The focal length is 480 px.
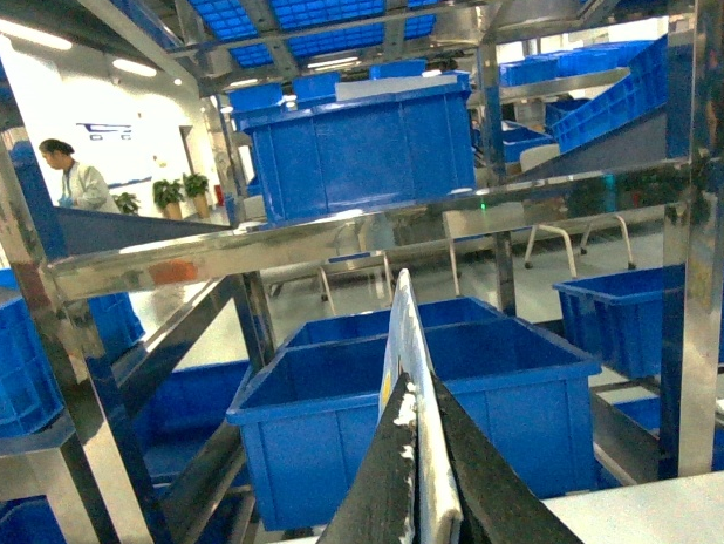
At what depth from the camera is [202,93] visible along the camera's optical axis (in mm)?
1069

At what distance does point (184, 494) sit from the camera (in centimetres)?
70.6

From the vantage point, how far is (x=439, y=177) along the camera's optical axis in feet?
2.363

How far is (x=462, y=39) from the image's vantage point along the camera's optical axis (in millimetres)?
1034

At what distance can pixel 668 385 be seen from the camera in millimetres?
514

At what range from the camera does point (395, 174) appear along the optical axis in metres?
0.720

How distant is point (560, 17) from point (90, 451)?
114.2 cm

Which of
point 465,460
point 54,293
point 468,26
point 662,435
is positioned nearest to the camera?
point 465,460

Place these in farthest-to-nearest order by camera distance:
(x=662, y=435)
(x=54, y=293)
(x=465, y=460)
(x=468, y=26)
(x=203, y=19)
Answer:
1. (x=468, y=26)
2. (x=203, y=19)
3. (x=662, y=435)
4. (x=54, y=293)
5. (x=465, y=460)

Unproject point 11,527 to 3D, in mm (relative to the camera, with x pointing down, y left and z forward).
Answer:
(512, 701, 944)

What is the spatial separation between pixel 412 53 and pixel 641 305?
71.7 cm

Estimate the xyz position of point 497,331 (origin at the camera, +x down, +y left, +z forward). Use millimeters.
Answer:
(114, -259, 899)

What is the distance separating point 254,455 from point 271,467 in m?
0.026

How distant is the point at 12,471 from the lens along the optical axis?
0.525 metres

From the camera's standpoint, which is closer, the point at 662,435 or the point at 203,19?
the point at 662,435

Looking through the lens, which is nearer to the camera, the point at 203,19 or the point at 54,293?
the point at 54,293

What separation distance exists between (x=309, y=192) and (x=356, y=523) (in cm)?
69.4

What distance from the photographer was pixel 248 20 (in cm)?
85.6

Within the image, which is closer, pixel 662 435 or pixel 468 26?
pixel 662 435

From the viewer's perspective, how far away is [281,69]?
3.349ft

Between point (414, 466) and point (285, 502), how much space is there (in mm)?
605

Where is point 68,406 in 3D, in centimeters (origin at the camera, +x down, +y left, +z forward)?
(14.1, 30.7, 49.5)
